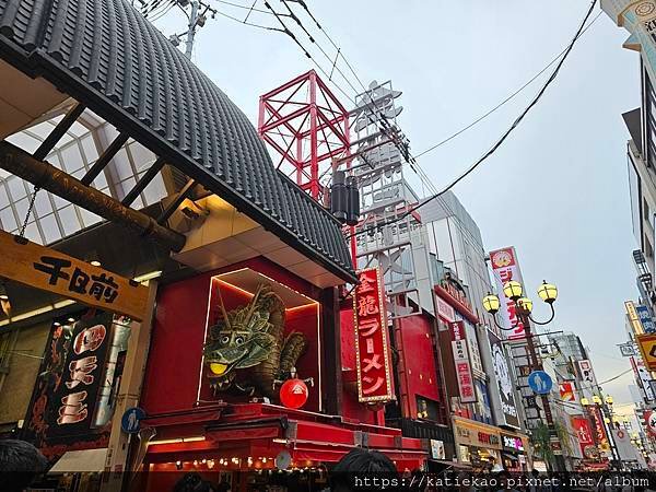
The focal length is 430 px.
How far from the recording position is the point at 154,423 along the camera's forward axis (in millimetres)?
10719

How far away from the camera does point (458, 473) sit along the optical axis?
48.5 ft

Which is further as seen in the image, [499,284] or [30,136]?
[499,284]

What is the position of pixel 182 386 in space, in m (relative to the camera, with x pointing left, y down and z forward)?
(3.80, 3.66, 11.10)

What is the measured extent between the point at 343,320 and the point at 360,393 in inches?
136

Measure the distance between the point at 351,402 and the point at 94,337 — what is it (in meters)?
8.38

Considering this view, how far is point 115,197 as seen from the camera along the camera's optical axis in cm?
1254

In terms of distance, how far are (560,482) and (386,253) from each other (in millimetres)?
8976

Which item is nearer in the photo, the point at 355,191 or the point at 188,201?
the point at 188,201

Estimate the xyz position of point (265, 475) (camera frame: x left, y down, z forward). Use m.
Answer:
(1.83, 6.67, 12.41)

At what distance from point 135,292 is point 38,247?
2.57 metres

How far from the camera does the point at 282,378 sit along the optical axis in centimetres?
1232

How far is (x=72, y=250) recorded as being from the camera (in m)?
14.3

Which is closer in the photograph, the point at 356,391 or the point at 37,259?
the point at 37,259

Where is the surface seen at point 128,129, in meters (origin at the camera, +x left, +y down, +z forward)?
(3.30, -1.93, 7.05)

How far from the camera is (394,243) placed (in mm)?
16500

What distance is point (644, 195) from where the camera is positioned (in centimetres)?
2223

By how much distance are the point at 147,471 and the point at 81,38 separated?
9914 millimetres

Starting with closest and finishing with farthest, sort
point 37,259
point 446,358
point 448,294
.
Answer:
point 37,259 → point 446,358 → point 448,294

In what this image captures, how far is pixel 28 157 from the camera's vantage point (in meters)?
8.66

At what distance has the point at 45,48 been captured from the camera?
239 inches

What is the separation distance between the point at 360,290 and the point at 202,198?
6.12m

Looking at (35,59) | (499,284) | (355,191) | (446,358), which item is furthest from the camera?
(499,284)
